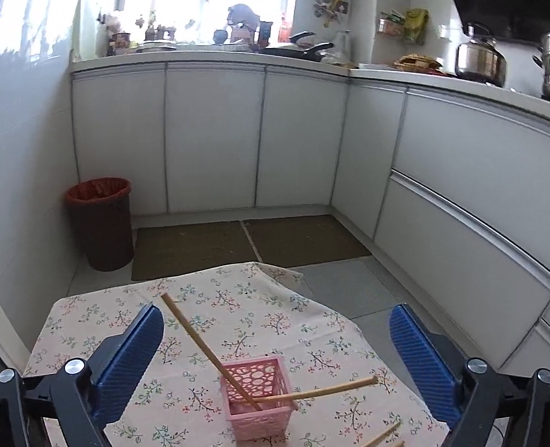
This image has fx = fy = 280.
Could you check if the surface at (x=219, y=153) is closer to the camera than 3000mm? yes
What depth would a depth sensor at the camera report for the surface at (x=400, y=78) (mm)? 827
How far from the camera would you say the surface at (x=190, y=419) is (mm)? 299
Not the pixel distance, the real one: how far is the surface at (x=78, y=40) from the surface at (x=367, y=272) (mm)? 1490
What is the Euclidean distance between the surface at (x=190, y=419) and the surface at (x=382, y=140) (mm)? 1056
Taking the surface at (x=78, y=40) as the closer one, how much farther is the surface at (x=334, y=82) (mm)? 421
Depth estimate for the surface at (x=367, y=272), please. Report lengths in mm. 1081
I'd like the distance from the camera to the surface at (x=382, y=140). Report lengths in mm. 1003
